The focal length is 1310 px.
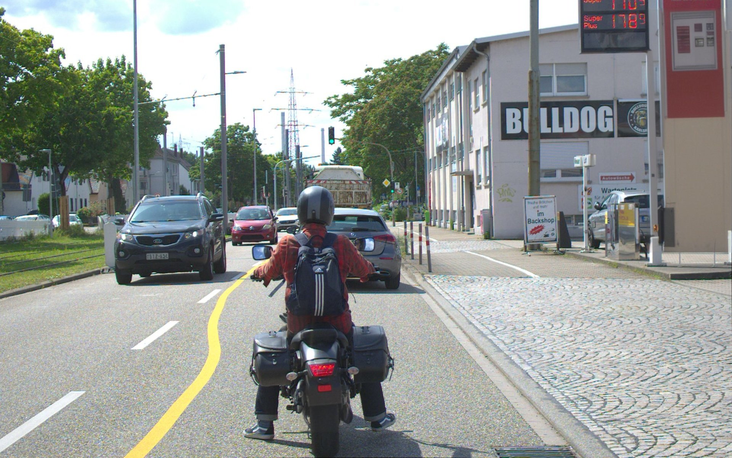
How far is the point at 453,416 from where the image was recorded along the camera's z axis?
9.55 m

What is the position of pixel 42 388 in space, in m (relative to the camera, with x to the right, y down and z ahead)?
(-2.70, 1.37, 10.99)

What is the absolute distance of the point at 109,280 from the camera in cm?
2659

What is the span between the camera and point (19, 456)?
797 centimetres

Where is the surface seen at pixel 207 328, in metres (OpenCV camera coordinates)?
(-1.89, 1.25, 15.81)

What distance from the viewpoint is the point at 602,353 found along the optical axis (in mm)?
12918

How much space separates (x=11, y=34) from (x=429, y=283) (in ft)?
124

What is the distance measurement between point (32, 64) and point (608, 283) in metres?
44.6

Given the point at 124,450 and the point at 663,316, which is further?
the point at 663,316

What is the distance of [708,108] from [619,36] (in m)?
2.21

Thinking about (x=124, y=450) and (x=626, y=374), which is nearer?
(x=124, y=450)

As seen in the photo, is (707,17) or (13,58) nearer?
(707,17)

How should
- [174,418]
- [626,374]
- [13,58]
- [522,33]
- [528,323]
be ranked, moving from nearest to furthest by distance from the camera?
[174,418]
[626,374]
[528,323]
[522,33]
[13,58]

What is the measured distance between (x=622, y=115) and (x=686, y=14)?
2440cm

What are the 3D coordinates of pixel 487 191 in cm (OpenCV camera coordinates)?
(529, -141, 5578)

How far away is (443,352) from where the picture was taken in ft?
44.6

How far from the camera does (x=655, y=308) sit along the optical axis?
17330 millimetres

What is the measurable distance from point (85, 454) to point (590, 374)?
4946 millimetres

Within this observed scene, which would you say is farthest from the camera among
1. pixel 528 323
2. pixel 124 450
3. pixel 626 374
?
pixel 528 323

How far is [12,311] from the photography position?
1926 cm

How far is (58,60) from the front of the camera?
6014 centimetres

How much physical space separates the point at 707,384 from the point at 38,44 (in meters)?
50.6

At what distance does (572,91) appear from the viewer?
49.3 meters
